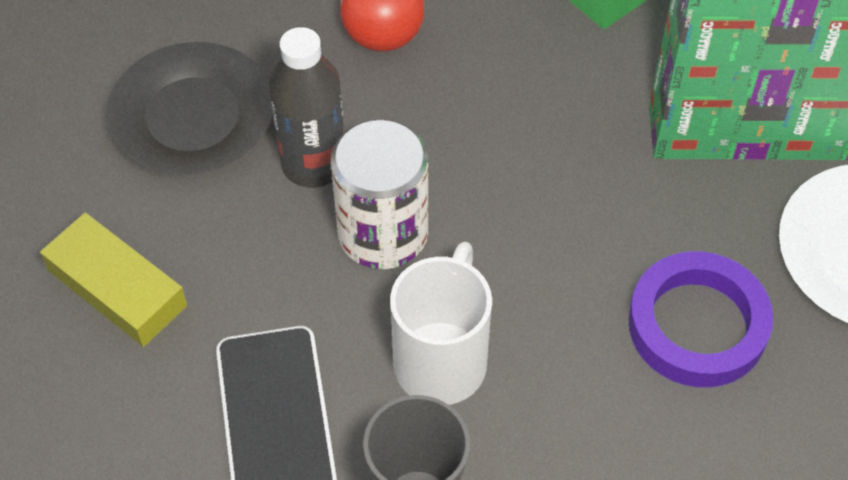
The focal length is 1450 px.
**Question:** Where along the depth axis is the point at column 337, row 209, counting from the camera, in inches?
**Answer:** The estimated depth of the point at column 337, row 209 from the camera is 44.7 inches.

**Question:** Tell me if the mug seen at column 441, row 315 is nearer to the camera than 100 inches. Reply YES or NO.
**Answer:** YES

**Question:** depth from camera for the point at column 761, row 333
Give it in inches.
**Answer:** The z-distance from the camera to the point at column 761, row 333 is 43.9 inches.

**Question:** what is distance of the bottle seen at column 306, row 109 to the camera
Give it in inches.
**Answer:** Measured from the camera, the bottle seen at column 306, row 109 is 44.4 inches away.

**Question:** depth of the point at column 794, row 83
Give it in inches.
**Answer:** The distance between the camera and the point at column 794, row 83 comes out to 45.0 inches.

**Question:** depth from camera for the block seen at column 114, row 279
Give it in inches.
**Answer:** The distance between the camera and the block seen at column 114, row 279 comes out to 44.7 inches.

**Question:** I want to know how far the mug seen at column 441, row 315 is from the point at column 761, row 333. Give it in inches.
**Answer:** Going straight from the mug seen at column 441, row 315 to the point at column 761, row 333 covers 9.7 inches.

